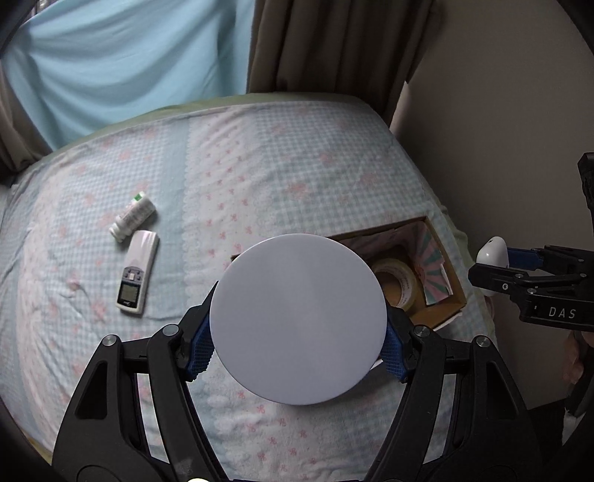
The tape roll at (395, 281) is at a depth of 0.383 metres.
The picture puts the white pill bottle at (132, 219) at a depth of 0.354 metres.
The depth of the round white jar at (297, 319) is 0.078 metres.
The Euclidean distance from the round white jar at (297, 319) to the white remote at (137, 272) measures 0.379 metres.
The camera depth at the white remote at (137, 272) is 0.326 metres.
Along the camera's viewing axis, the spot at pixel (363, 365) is 0.072 metres out.
